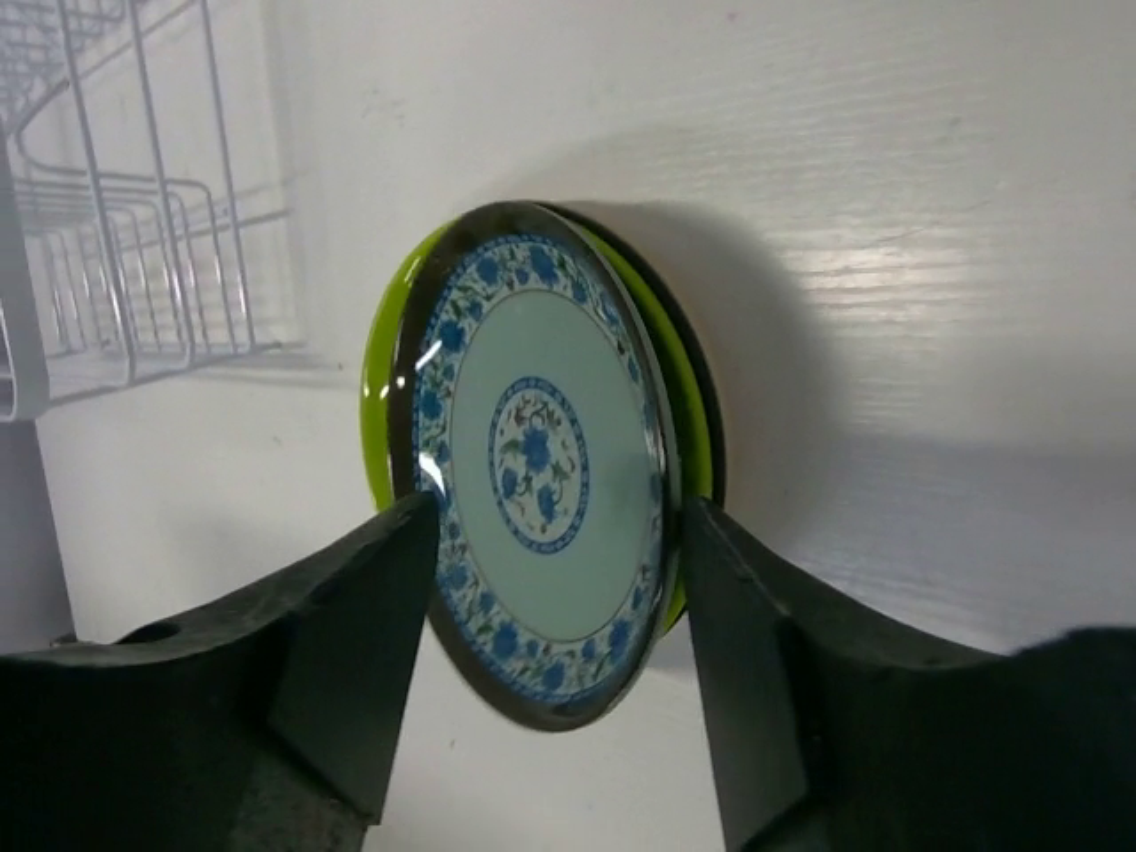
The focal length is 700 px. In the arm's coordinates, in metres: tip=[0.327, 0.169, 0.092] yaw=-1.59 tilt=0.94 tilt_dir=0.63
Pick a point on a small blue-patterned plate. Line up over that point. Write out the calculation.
Small blue-patterned plate: pixel (529, 412)
Going straight down, the gripper lands at: (639, 482)
Gap right in the picture ≈ -0.037 m
Gap up in the picture ≈ 0.013 m
Picture right, in the arm's axes = (cos(yaw), sin(yaw)) = (cos(-1.59), sin(-1.59)) = (-0.019, -1.000)
Picture up, in the arm's axes = (-sin(yaw), cos(yaw)) = (1.000, -0.019)
Move = gap right × picture right + gap up × picture up = -0.037 × (-0.019, -1.000) + 0.013 × (1.000, -0.019) = (0.014, 0.037) m
Target = tip + move = (0.327, 0.169) + (0.014, 0.037) = (0.341, 0.206) m
Length of the move = √(0.014² + 0.037²) = 0.040 m
Lined up already (within 0.02 m)? 0.040 ≥ 0.02, so no
